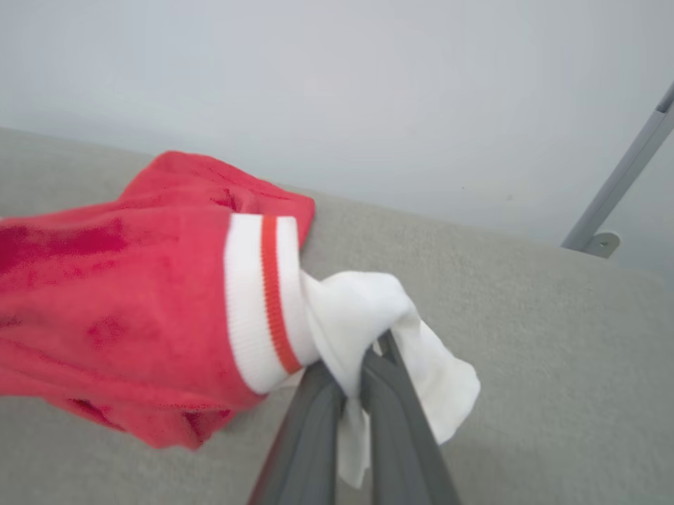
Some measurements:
Input: For this image, determine the depth of the grey metal post near [658, 119]. Give it in centimeters. Just the number.
Output: 35.9
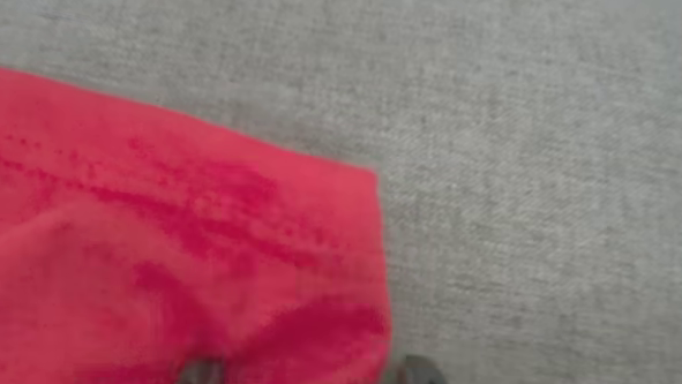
Input: For this image, determine the depth of the surface at [187, 73]. Give it in centimeters. Just the number.
Output: 14.1
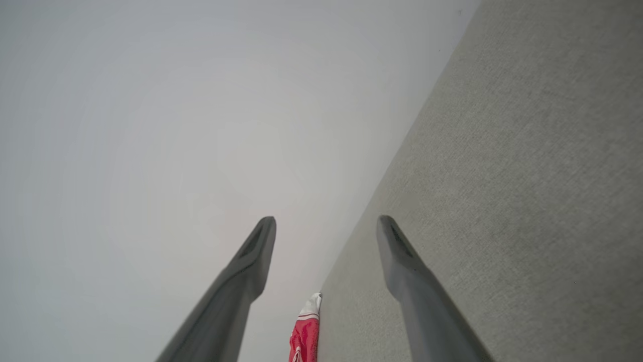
Input: For this image, determine the depth of the garment near [306, 332]. Give it in centimeters. Just the number.
Output: 51.7
